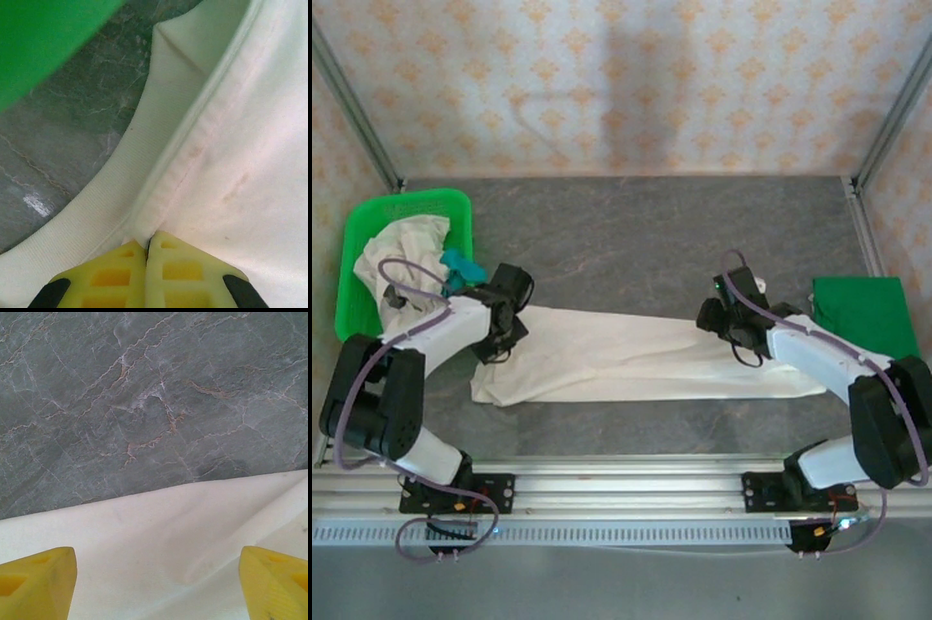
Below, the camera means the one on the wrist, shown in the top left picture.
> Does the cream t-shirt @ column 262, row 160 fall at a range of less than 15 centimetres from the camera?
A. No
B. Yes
B
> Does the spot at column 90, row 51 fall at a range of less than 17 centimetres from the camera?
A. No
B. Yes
B
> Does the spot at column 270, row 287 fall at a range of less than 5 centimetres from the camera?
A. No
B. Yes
A
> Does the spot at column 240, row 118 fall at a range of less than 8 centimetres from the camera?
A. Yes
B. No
B
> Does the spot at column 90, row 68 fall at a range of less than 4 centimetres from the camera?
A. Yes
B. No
B
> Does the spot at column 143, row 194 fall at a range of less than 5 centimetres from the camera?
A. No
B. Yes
A
